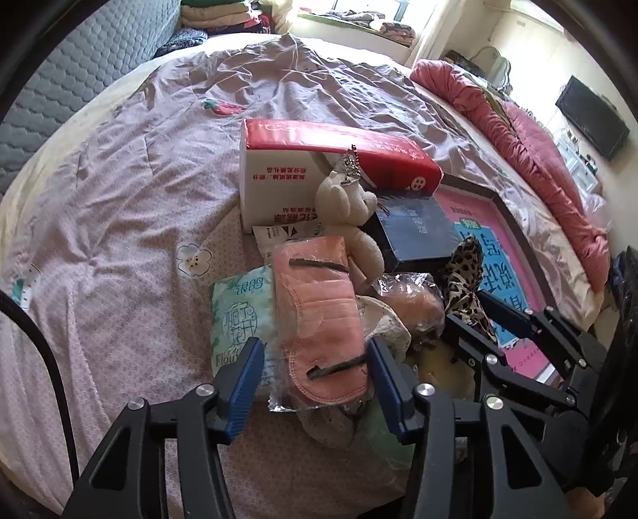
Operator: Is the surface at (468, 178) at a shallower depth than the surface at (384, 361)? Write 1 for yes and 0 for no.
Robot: 0
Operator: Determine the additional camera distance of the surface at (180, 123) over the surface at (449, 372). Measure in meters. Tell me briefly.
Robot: Estimated 0.12 m.
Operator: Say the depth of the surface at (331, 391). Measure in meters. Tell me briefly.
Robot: About 0.10 m from the camera.
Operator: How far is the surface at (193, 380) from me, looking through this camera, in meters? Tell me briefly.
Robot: About 0.13 m from the camera.
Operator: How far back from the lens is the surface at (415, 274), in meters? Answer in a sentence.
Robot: The depth is 0.15 m.
